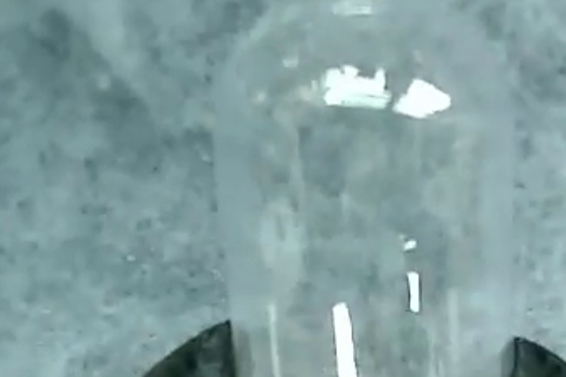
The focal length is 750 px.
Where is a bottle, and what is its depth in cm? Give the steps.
Position in the image: (367, 151)
Edges: (225, 240), (511, 240)
Size in pixels = 511 − 225 = 286 px
Actual size ≈ 4.9 cm
Depth = focal length × actual size / size in pixels = 750 × 4.9 / 286 = 12.8 cm
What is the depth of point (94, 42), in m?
0.123
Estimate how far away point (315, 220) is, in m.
0.121
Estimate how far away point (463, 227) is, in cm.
12.4
